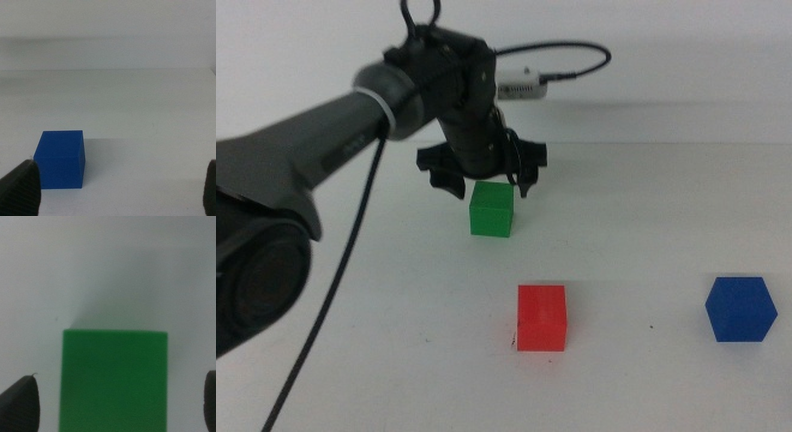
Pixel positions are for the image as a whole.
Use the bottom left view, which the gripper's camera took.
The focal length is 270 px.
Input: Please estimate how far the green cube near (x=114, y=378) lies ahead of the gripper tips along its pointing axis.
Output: 0.012 metres
